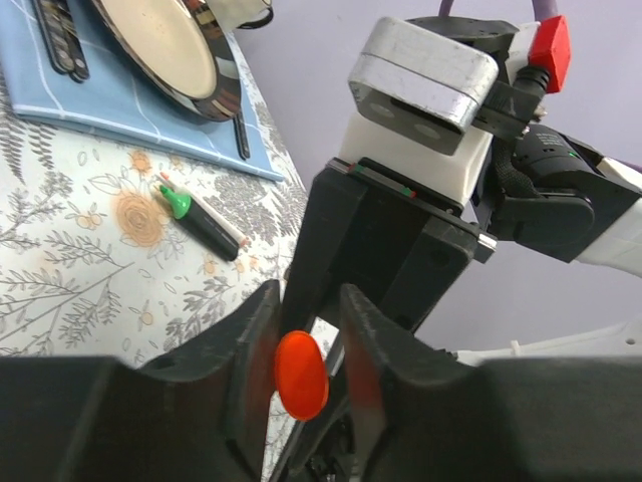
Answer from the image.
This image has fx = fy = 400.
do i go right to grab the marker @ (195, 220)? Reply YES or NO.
NO.
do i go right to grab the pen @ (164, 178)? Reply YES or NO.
NO.
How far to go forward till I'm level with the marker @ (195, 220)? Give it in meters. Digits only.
0.152
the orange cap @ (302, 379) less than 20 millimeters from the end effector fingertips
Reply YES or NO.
NO.
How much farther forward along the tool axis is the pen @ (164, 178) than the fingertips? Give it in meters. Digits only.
0.176
